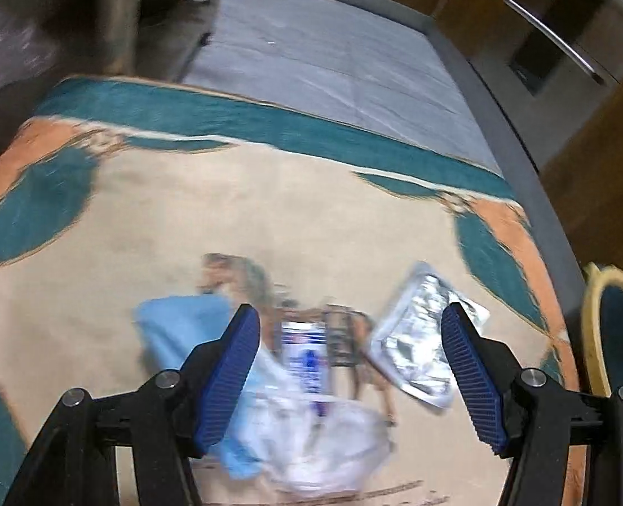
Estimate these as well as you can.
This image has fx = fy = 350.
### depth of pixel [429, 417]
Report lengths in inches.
Looks like 7.5 in.

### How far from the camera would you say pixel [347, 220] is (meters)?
0.256 m.

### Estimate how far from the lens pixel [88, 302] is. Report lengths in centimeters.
About 16.6 cm from the camera.

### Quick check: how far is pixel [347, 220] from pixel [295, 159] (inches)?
Around 2.6 in, point to point.

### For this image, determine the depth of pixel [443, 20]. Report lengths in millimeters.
About 1183 mm.

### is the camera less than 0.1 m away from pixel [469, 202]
no

